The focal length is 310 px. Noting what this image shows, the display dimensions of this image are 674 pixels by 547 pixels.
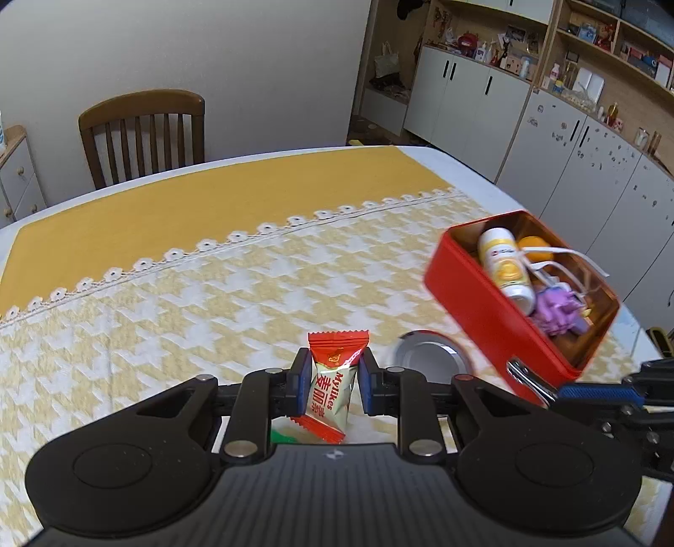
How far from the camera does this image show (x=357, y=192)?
0.42 meters

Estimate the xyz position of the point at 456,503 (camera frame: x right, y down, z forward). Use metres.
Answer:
(0.022, 0.040, 0.043)

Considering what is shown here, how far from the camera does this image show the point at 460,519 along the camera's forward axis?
0.129ft

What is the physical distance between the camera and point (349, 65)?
1.07 m

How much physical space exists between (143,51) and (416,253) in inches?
39.36

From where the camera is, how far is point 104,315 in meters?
0.23

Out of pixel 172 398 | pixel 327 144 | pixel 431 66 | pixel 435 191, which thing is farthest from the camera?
pixel 431 66

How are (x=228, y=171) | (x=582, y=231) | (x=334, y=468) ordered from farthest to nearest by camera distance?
(x=582, y=231), (x=228, y=171), (x=334, y=468)

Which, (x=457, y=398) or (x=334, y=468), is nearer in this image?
(x=334, y=468)

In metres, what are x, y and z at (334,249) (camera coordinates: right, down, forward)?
(0.000, -0.033, 0.333)

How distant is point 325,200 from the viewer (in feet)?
1.29

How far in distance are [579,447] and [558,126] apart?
2105 millimetres

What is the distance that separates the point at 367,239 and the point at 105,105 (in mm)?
919

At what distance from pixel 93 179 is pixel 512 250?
116.1 cm

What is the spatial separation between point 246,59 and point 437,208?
898mm

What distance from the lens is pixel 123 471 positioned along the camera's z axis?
0.145ft

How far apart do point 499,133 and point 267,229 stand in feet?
6.83

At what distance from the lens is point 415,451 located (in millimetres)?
59

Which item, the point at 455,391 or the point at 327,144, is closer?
the point at 455,391

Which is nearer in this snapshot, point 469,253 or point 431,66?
point 469,253

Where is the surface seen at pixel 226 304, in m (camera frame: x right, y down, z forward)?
(-0.093, 0.021, 0.262)

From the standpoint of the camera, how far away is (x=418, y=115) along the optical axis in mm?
2286

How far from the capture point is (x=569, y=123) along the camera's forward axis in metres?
1.31
